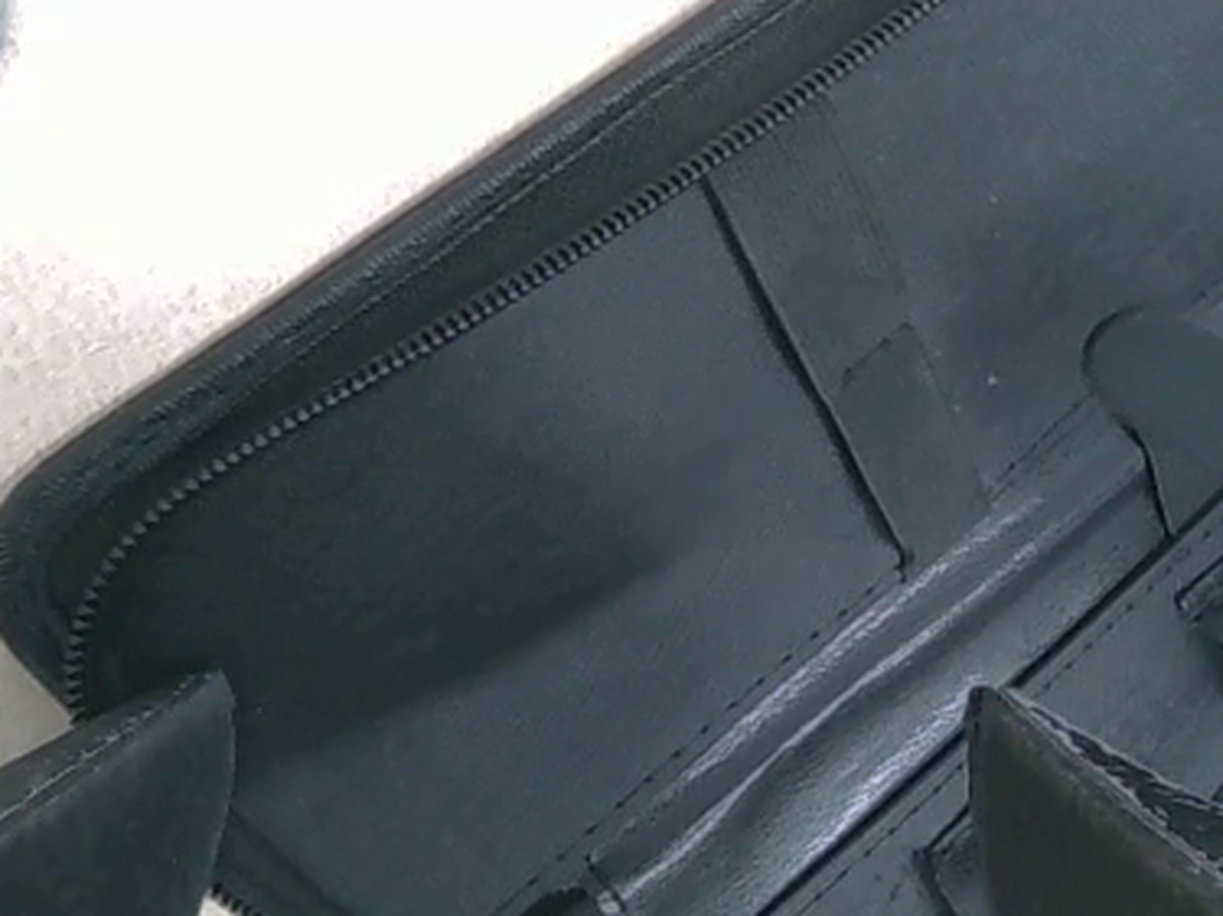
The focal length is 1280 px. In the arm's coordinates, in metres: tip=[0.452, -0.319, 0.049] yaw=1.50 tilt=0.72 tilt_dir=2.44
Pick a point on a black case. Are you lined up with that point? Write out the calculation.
Black case: at (601, 536)
Spot straight below the gripper: (522, 642)
Gap right in the image ≈ 0.012 m
Gap up in the image ≈ 0.013 m
Image right, in the arm's axes = (cos(yaw), sin(yaw)) = (cos(1.50), sin(1.50)) = (0.071, 0.997)
Image up, in the arm's axes = (-sin(yaw), cos(yaw)) = (-0.997, 0.071)
Move = gap right · image right + gap up · image up = 0.012 · (0.071, 0.997) + 0.013 · (-0.997, 0.071) = (-0.012, 0.013) m
Target = tip + move = (0.452, -0.319) + (-0.012, 0.013) = (0.440, -0.306) m
Distance to move = √((-0.012)² + 0.013²) = 0.018 m
Lined up (within 0.02 m)? 0.018 < 0.02, so yes
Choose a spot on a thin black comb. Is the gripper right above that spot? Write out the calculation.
Thin black comb: at (1188, 386)
Spot straight below the gripper: (522, 642)
Gap right in the image ≈ 0.119 m
Gap up in the image ≈ 0.026 m
Image right, in the arm's axes = (cos(yaw), sin(yaw)) = (cos(1.50), sin(1.50)) = (0.071, 0.997)
Image up, in the arm's axes = (-sin(yaw), cos(yaw)) = (-0.997, 0.071)
Move = gap right · image right + gap up · image up = 0.119 · (0.071, 0.997) + 0.026 · (-0.997, 0.071) = (-0.017, 0.120) m
Target = tip + move = (0.452, -0.319) + (-0.017, 0.120) = (0.435, -0.199) m
Distance to move = √((-0.017)² + 0.120²) = 0.121 m
Lined up (within 0.02 m)? 0.121 ≥ 0.02, so no
